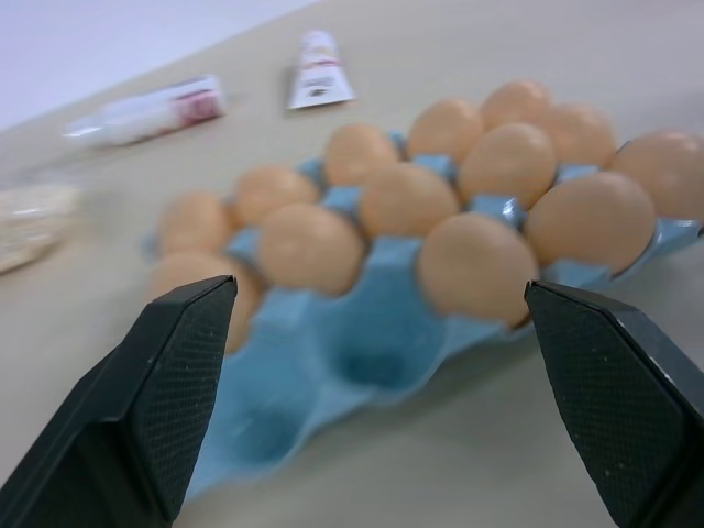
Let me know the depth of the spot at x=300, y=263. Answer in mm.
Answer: 160 mm.
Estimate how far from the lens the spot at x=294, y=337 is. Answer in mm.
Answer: 146 mm.
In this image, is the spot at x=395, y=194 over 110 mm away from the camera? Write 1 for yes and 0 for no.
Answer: 1
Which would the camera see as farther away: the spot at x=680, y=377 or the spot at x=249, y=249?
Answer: The spot at x=249, y=249.
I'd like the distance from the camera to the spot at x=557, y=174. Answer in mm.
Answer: 180 mm.
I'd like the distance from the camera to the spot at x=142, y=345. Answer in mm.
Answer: 66 mm.
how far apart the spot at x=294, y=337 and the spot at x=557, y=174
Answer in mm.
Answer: 126 mm.
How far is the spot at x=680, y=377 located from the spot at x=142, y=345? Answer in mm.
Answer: 79 mm.
